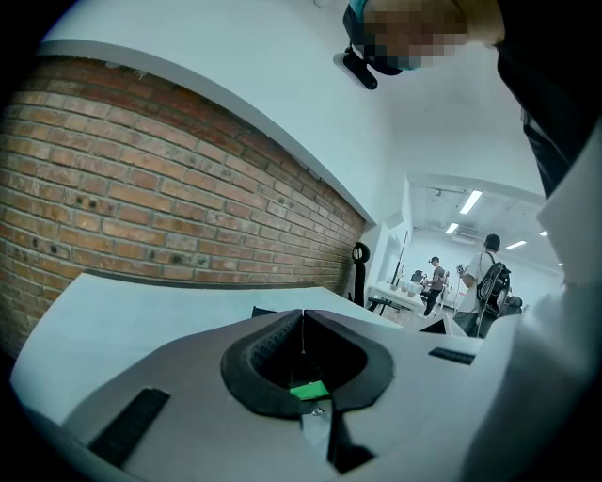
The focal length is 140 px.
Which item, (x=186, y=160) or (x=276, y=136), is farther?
(x=276, y=136)

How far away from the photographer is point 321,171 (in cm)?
71.2

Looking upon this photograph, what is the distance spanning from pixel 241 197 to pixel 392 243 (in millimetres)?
2492

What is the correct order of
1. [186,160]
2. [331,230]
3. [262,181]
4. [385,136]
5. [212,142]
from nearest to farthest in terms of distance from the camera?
1. [186,160]
2. [212,142]
3. [262,181]
4. [331,230]
5. [385,136]

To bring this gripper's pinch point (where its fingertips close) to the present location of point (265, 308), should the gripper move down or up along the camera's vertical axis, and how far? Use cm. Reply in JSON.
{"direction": "down", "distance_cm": 19.8}

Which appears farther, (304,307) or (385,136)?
(385,136)

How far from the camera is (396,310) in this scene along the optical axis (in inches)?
110.89

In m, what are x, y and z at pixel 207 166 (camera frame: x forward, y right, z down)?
(0.419, -0.340, -0.267)

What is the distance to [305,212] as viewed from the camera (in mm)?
812

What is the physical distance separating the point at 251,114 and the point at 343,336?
0.624m

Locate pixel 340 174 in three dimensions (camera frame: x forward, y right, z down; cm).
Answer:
(76.1, 22.1, -38.0)

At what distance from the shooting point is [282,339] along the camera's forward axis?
8.1cm

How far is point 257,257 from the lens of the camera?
25.59 inches

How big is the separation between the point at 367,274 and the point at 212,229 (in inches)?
55.46

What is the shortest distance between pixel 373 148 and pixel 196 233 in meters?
1.404

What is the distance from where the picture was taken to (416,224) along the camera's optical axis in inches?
178.83

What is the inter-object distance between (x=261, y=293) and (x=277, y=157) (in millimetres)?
625

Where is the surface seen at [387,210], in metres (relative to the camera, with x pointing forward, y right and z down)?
(1.341, 0.882, -0.315)

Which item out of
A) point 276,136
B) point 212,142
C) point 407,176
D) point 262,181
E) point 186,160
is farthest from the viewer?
point 407,176

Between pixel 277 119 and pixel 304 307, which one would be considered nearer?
pixel 277 119

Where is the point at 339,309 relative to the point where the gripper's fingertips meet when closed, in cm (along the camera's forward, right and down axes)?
(55.4, 17.6, 29.4)

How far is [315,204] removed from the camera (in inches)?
33.98

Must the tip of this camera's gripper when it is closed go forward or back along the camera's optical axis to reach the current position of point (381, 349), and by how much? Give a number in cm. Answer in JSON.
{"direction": "back", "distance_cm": 5.7}

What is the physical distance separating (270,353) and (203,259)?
546 millimetres

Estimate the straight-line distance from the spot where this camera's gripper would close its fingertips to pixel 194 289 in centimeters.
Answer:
51.7

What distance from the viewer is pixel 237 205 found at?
537 mm

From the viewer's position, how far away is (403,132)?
137.5 cm
